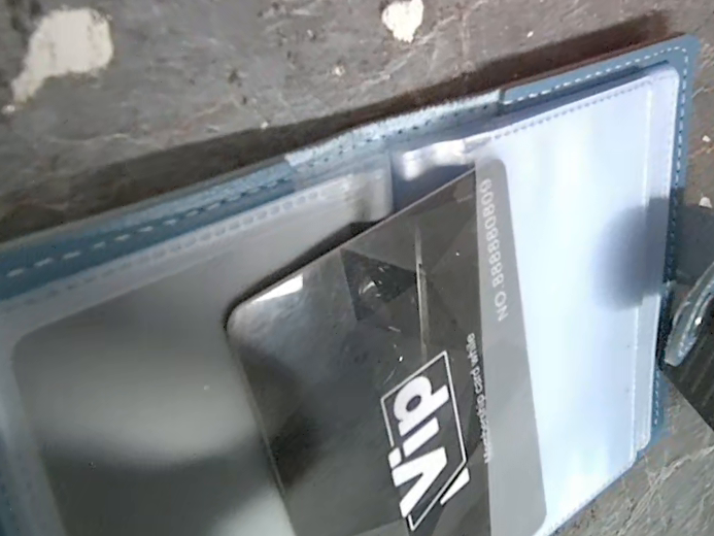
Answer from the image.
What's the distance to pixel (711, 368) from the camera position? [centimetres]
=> 16.4 centimetres.
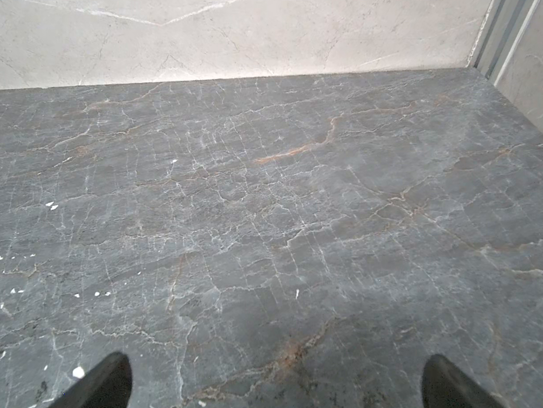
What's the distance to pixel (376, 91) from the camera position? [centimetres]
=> 36.1 centimetres.
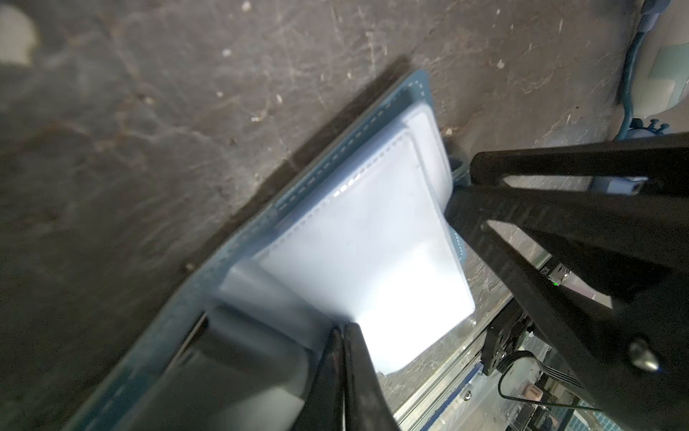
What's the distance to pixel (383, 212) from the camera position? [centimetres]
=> 7.7 centimetres.
